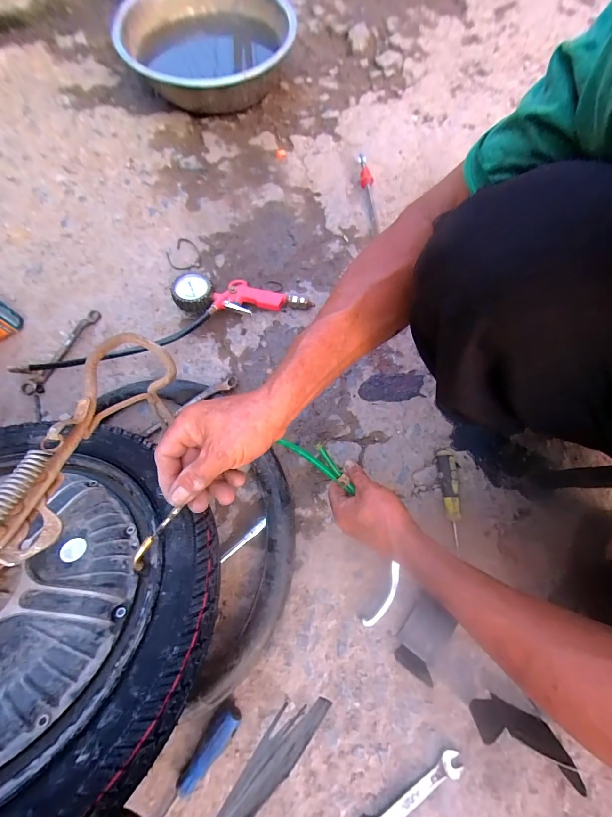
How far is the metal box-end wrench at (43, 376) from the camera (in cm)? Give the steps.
Edges: (100, 313), (26, 395)
Physical size parallel to the image plane ≈ 19.1 cm
Apparent size = sqrt((100 - 26)^2 + (395 - 313)^2) = 110 px
Focal length ≈ 320 px
Depth = focal length * physical size / apparent size = 320 * 19.1 / 110 = 55.6 cm
